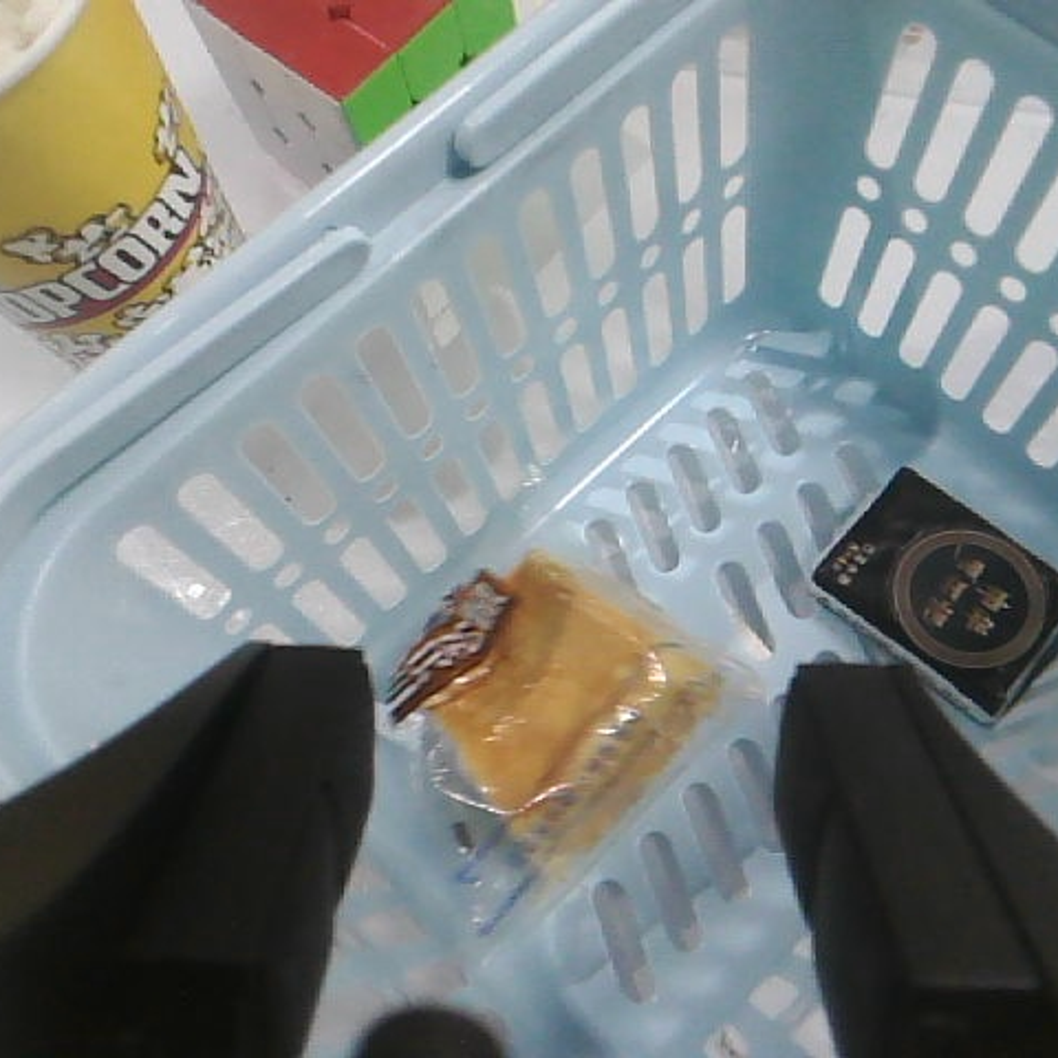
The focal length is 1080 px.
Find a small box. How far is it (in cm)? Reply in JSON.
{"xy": [973, 607], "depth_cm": 35.8}
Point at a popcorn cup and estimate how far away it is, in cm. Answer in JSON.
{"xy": [58, 186], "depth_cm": 32.6}
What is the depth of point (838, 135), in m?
0.345
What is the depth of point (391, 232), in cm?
26.7
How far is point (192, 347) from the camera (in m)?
0.242
